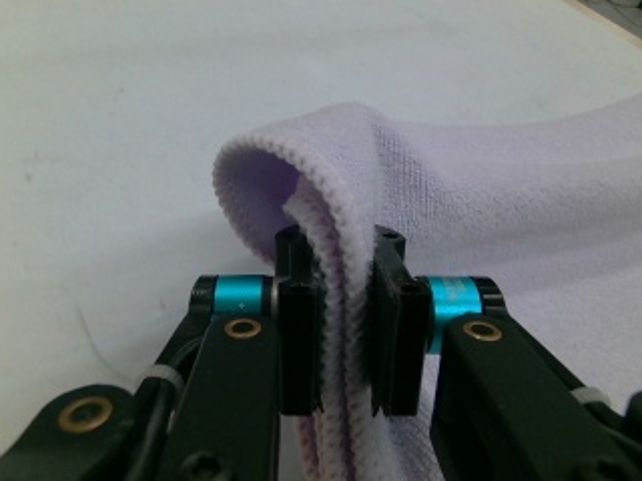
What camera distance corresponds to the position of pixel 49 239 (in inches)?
5.32

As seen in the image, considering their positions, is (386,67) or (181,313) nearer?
(181,313)

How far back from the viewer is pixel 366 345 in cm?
9.1

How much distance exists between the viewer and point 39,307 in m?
0.121

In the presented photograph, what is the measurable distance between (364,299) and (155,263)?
8.0cm

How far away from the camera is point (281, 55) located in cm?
24.2

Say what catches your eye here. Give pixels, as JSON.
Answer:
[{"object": "lavender towel", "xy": [510, 201]}]

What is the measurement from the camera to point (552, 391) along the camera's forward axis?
2.34 inches

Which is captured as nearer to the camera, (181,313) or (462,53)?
(181,313)

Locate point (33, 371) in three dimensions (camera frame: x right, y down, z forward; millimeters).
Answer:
(-77, 35, 110)

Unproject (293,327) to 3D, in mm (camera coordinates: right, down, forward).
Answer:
(-5, 16, 81)

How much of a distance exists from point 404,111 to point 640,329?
0.144 metres

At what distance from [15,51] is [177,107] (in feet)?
0.261

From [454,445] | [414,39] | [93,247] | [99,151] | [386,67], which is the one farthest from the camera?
[414,39]

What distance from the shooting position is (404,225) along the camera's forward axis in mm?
150

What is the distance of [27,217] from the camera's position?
0.138 metres

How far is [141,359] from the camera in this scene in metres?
0.120
